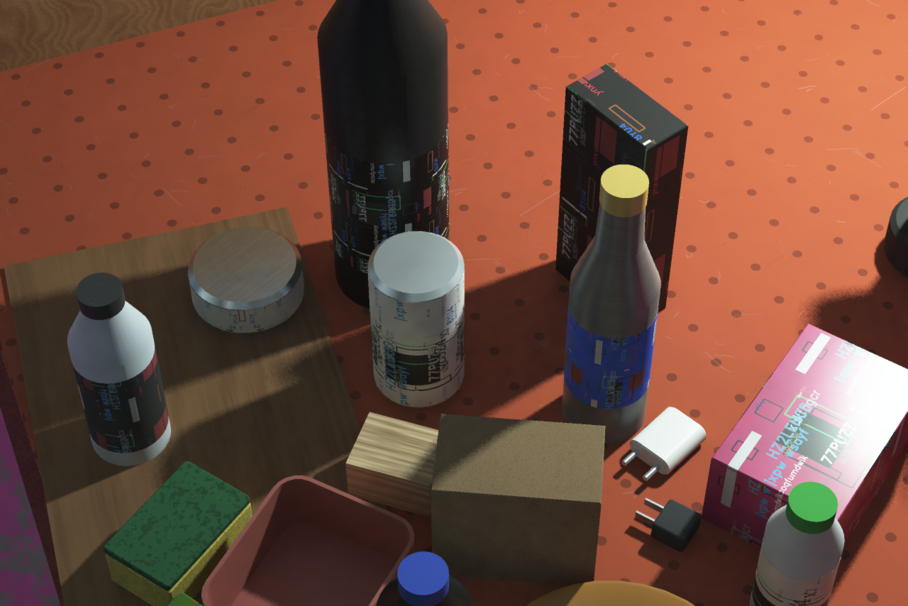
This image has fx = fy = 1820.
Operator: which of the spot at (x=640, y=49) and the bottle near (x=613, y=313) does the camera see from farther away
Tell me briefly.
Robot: It would be the spot at (x=640, y=49).
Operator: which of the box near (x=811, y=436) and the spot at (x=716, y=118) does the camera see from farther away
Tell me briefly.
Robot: It would be the spot at (x=716, y=118).
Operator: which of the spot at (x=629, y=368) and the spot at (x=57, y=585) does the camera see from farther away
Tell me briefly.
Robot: It would be the spot at (x=57, y=585).
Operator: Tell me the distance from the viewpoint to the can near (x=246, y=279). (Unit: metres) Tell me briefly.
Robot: 1.34 m.
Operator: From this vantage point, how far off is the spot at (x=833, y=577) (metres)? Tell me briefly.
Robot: 1.14 m from the camera.
